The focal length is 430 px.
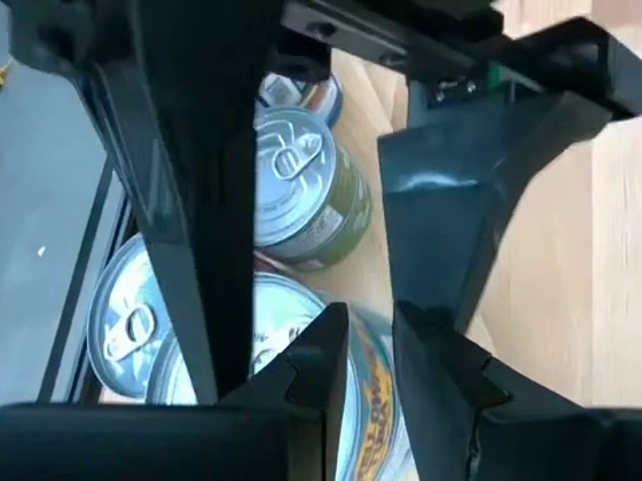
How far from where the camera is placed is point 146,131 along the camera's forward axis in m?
0.07

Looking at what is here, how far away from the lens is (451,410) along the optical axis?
6.7cm

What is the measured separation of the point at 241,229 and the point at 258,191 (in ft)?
0.61

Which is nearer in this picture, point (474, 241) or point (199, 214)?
point (199, 214)

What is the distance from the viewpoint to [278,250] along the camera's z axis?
241mm

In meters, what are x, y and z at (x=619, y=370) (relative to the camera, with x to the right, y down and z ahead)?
(0.166, 0.073, 0.234)

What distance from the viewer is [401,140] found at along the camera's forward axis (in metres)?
0.13

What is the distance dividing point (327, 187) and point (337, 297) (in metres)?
0.08

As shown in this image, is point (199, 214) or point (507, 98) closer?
point (199, 214)

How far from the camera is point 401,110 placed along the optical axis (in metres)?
0.34

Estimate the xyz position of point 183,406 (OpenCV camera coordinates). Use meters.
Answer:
(-0.011, 0.014, 0.036)

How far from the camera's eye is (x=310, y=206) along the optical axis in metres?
0.23

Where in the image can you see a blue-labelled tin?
(372, 414)

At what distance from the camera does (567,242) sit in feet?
0.87

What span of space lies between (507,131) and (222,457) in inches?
3.71

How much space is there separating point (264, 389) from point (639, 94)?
123mm

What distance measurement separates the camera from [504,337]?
10.35 inches

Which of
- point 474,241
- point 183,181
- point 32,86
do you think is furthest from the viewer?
point 32,86
